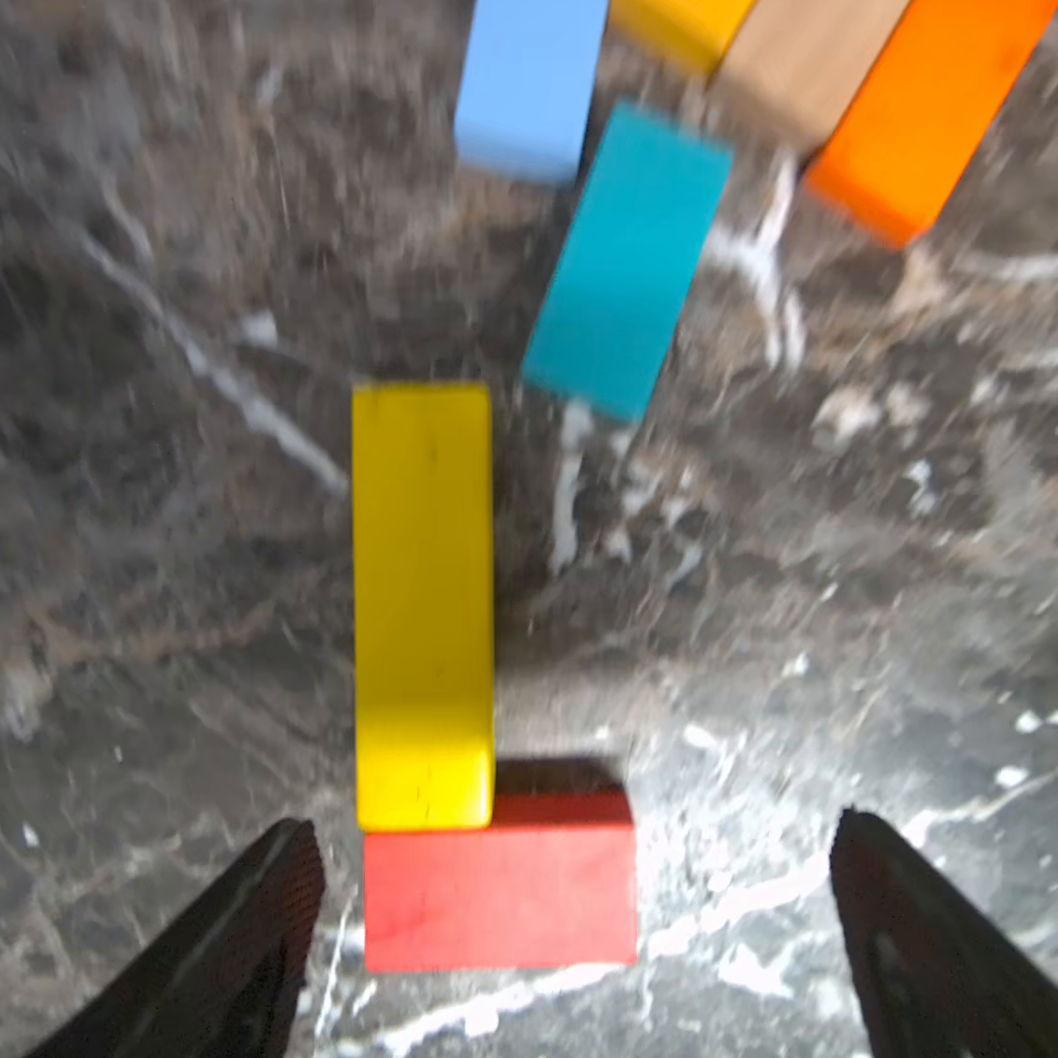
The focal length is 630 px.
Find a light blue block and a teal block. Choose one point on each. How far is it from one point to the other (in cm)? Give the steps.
Light blue block: at (534, 48), depth ≈ 13.9 cm
Teal block: at (626, 263), depth ≈ 14.0 cm
Difference in the image plane ≈ 4.9 cm
Depth difference = 14.0 - 13.9 = 0.1 cm
Distance = √(difference in the image plane² + depth difference²) = √(4.9² + 0.1²) = 4.9 cm
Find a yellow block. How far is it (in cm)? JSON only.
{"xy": [423, 601], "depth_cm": 13.7}
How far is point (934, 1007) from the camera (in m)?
0.071
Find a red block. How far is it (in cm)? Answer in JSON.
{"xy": [500, 897], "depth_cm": 13.7}
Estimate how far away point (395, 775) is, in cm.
13.7
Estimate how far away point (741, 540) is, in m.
0.154
